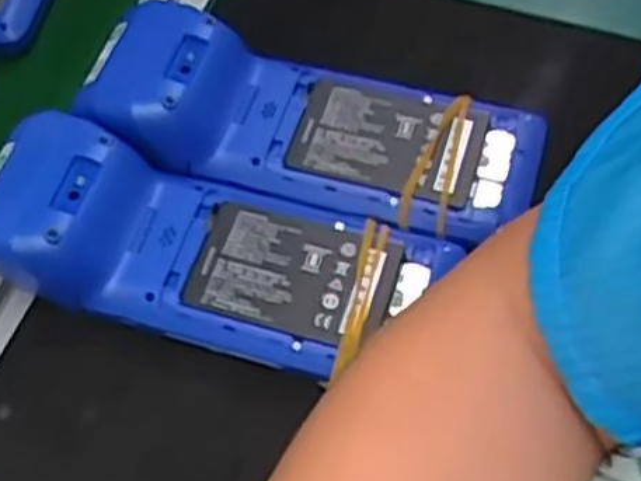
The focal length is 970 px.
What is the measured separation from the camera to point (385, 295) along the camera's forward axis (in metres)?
0.44

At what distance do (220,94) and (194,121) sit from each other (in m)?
0.02

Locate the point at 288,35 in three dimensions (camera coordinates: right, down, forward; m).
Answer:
(-0.022, -0.140, 0.658)

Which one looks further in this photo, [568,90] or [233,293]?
[568,90]

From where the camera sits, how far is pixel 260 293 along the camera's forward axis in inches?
17.18

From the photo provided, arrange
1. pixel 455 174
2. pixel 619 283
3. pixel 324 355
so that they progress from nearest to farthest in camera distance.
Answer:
pixel 619 283 < pixel 324 355 < pixel 455 174

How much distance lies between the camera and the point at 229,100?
477mm

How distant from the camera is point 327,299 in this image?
436 mm

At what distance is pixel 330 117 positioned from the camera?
0.49 metres

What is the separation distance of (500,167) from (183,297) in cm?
16.7

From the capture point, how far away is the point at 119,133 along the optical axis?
457mm

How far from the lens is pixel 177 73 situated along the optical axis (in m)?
0.46

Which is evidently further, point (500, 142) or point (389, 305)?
point (500, 142)

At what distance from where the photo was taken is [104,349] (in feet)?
1.47

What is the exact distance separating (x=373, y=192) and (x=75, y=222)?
0.14m

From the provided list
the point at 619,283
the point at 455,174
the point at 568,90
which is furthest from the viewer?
the point at 568,90

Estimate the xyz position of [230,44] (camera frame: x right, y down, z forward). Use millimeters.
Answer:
(-45, -99, 486)

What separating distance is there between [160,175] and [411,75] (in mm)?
212

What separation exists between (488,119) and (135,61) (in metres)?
0.18

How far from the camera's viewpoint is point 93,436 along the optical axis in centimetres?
42.7

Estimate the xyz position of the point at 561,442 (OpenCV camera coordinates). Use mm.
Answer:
(75, 63, 310)

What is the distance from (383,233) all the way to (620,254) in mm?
164

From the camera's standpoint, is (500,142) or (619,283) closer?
(619,283)
